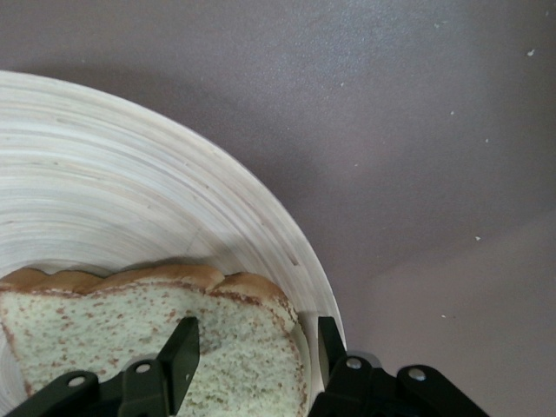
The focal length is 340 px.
**Suppose the picture is shown in a mirror. Does the plate at x=130, y=174 then appear on the left?
A) no
B) yes**
A)

**With x increasing rightward, is the step dx from the bread at x=130, y=339 to the image centre positive?
A) yes
B) no**
A)

**Hand placement for shoving the bread at x=130, y=339 away from the gripper: right or left side of it, from the camera's view?
A) right
B) left**
A)

